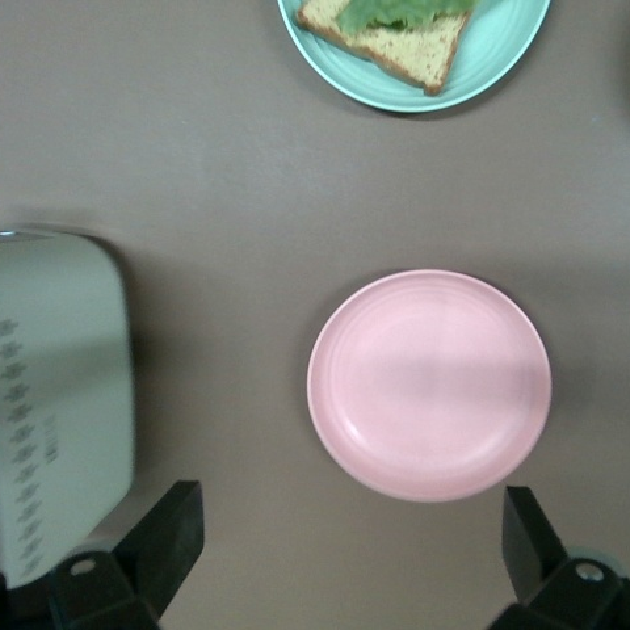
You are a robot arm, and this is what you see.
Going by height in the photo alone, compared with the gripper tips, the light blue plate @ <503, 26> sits higher.
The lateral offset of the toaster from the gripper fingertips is 208 mm to the left.
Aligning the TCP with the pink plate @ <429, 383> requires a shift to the right.
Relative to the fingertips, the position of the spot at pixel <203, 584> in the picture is lower.
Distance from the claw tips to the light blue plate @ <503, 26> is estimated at 360 mm.
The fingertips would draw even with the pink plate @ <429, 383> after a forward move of 273 mm.
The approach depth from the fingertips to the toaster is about 162 mm.
